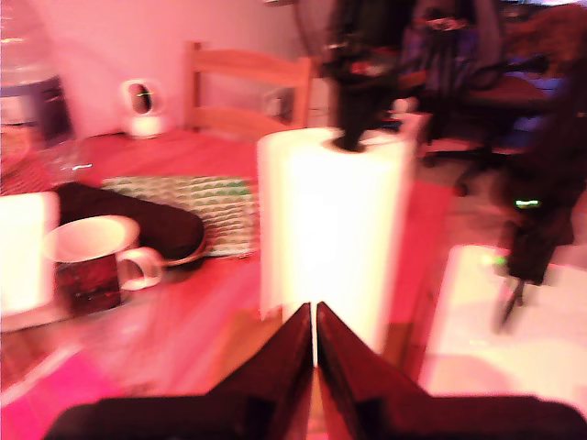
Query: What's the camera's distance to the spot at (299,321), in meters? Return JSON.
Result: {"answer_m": 0.116}
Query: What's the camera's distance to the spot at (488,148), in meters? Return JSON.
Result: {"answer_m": 2.595}
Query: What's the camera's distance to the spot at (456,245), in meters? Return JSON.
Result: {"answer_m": 0.605}
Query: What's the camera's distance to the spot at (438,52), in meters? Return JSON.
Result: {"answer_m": 2.524}
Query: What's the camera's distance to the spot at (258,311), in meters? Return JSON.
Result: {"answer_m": 0.479}
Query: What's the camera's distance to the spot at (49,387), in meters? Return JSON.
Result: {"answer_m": 0.385}
